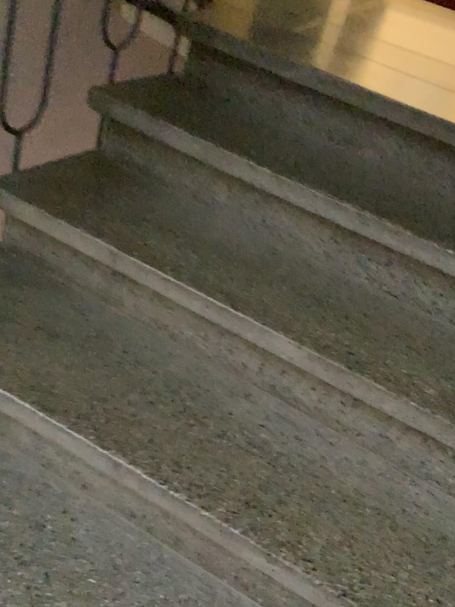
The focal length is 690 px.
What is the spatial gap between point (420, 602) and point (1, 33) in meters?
1.59

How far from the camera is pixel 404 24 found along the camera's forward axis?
302 cm

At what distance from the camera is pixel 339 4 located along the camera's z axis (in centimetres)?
294

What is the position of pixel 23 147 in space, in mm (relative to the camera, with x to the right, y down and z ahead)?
(-688, -528, 2318)

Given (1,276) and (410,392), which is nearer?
(410,392)

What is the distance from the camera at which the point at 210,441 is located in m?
1.18

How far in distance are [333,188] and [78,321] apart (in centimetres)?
60

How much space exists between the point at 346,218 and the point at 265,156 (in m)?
0.27

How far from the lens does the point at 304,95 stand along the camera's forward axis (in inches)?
68.0

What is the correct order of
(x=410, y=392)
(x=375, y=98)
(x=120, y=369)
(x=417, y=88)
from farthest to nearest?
(x=417, y=88)
(x=375, y=98)
(x=120, y=369)
(x=410, y=392)

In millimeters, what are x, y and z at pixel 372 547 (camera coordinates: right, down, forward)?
(228, 384, 1081)

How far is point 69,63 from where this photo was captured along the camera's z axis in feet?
7.52

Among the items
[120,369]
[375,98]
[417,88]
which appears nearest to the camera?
[120,369]

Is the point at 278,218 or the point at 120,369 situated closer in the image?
the point at 120,369

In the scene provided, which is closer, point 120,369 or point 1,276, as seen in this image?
point 120,369

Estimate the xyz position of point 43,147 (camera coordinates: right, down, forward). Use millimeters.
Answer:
(-633, -537, 2356)

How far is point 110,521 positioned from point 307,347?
46 centimetres

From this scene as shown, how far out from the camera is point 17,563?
1.07m

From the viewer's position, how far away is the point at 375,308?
4.61ft

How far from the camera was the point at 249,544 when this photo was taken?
103cm

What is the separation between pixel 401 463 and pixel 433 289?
40 centimetres

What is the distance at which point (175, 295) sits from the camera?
1302mm

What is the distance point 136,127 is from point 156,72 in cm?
75
